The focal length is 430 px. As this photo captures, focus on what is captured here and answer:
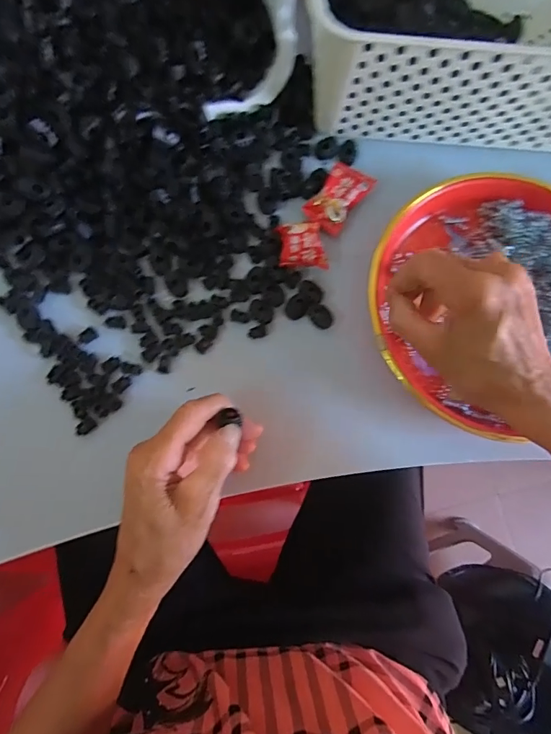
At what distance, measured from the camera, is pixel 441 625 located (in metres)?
0.438

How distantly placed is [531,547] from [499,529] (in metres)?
0.079

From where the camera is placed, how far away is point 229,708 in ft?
0.952

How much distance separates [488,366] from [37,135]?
0.359 m

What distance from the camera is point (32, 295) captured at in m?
0.334

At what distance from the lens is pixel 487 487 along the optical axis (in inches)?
43.20

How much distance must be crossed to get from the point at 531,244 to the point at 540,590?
2.057 feet

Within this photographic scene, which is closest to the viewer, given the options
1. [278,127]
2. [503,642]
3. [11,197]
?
[11,197]

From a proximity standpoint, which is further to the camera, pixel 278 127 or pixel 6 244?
pixel 278 127

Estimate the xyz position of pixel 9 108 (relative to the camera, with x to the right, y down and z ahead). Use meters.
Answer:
(-0.191, -0.185, 0.308)

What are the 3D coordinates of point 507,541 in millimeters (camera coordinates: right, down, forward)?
(566, 427, 1046)

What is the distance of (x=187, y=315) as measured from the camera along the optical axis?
13.56 inches

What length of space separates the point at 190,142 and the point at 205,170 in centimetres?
2.8

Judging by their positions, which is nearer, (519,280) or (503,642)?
(519,280)

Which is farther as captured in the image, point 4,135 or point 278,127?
point 278,127

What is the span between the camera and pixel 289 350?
0.354 metres

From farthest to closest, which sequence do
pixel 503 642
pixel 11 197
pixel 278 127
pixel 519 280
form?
pixel 503 642 > pixel 278 127 > pixel 11 197 > pixel 519 280

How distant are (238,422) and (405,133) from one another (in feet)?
0.963

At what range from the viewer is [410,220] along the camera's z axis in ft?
1.247

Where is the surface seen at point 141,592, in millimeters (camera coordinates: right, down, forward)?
(-81, 136, 258)

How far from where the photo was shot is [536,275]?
367mm

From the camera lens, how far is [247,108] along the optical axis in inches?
14.44

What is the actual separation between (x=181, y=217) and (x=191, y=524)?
23.1 cm
